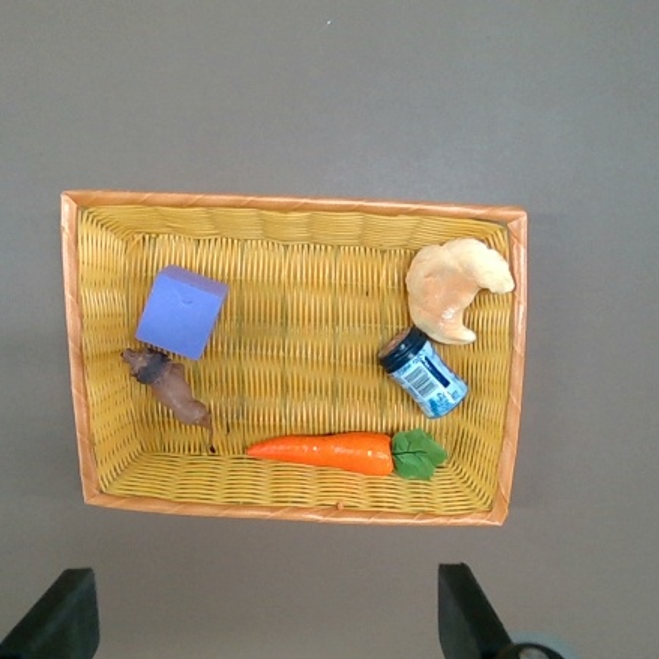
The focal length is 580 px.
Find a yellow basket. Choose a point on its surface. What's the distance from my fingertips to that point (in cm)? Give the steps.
Where the fingertips would meet: pixel (269, 574), depth ≈ 16.4 cm
Yellow basket: pixel (312, 269), depth ≈ 54.9 cm
Forward = object depth − fingertip depth = 54.9 − 16.4 = 38.5 cm
Right of the fingertips ≈ 1.5 cm
Down from the fingertips ≈ -14.8 cm
Distance = √(forward² + right² + down²) = √(38.5² + 1.5² + (-14.8)²) = 41.3 cm
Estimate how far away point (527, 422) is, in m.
0.57
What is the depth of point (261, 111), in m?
0.53
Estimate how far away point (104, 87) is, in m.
0.53
